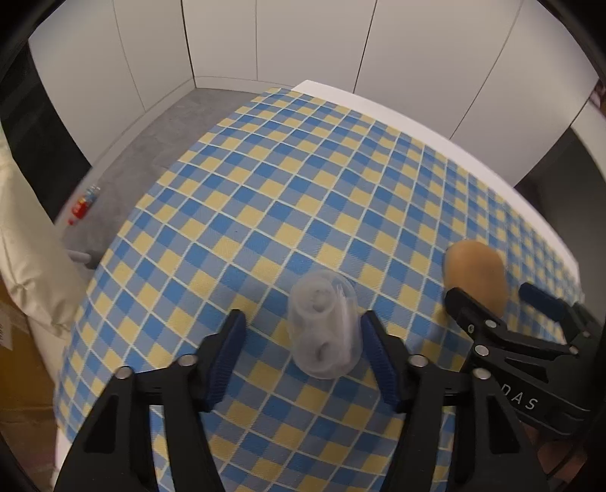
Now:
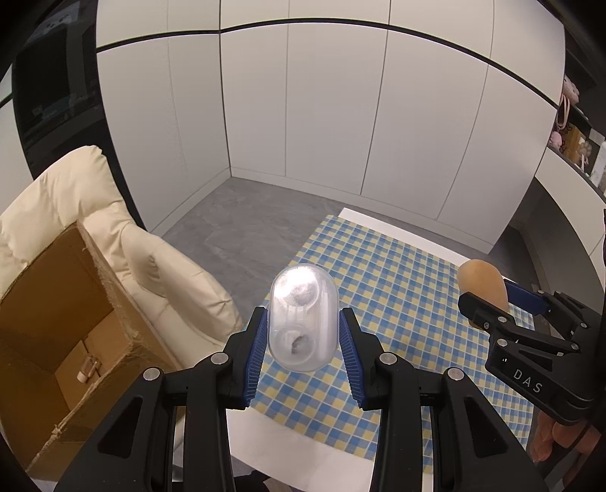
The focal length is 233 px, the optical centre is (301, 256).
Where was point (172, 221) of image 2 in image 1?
[121, 147]
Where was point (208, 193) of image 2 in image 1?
[167, 108]
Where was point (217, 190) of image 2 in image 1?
[177, 104]
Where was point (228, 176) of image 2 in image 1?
[192, 87]
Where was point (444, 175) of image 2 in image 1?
[463, 91]
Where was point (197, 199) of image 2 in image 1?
[153, 117]
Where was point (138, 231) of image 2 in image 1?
[4, 175]
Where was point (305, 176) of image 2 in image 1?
[282, 78]
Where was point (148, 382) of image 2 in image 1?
on the gripper
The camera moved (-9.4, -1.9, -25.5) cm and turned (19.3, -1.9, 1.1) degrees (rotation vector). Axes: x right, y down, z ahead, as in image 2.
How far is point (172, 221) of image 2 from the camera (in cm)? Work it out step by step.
Same point in image 1: (121, 147)
Lens distortion: too large to triangulate
Depth by eye ≈ 116.3 cm
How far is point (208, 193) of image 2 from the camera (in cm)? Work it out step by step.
Same point in image 1: (167, 108)
Lens distortion: too large to triangulate
Depth by eye ≈ 138.0 cm
